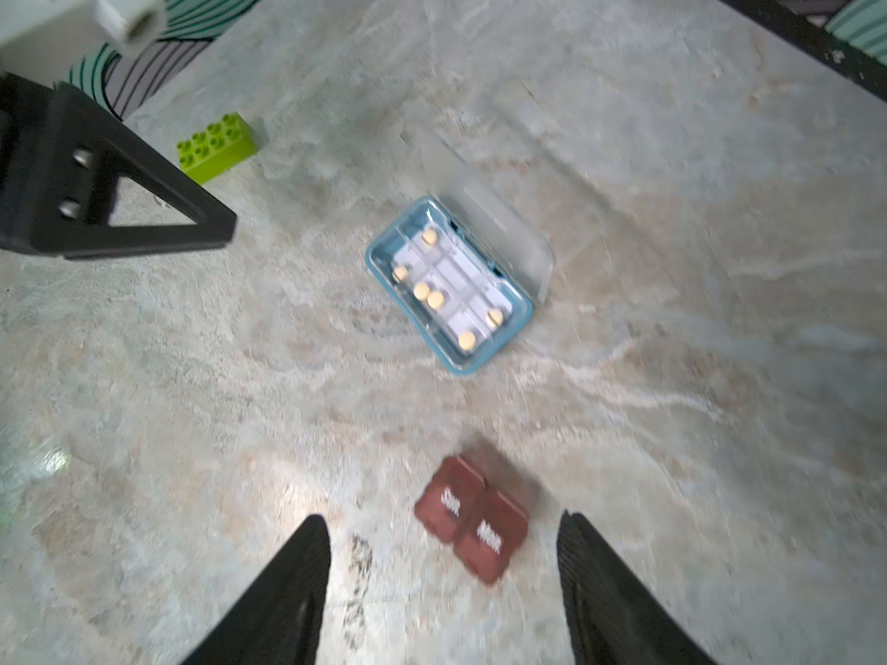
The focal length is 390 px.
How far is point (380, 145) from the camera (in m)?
0.328
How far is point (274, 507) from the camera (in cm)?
26.5
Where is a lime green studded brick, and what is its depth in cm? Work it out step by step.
Pixel: (218, 147)
Opposite edges: (205, 130), (228, 168)
Span in pixels = sqrt((228 - 205)^2 + (168 - 130)^2) = 44 px
Real span ≈ 3.8 cm
Distance = focal length * real span / span in pixels = 390 * 3.8 / 44 = 33.7 cm
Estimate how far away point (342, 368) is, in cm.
28.0
